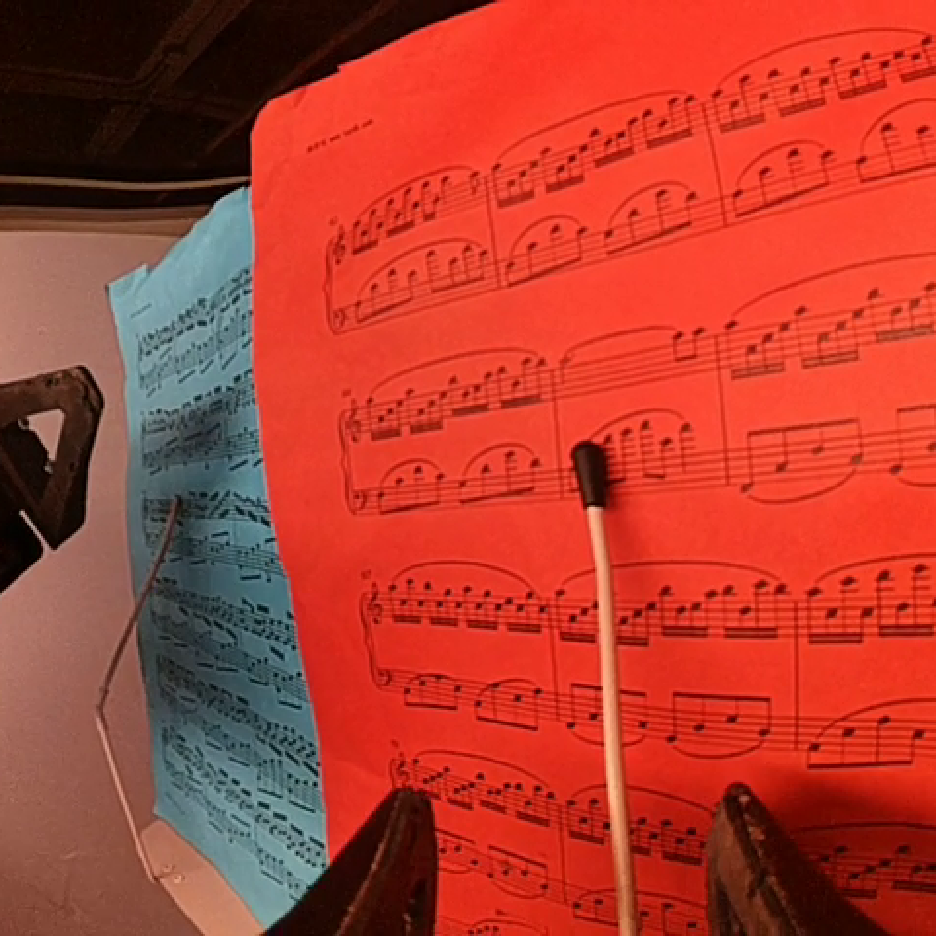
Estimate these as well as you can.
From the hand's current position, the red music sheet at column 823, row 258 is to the right.
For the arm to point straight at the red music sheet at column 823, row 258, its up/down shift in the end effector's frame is 78 mm up.
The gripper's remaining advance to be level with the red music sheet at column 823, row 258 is 44 mm.
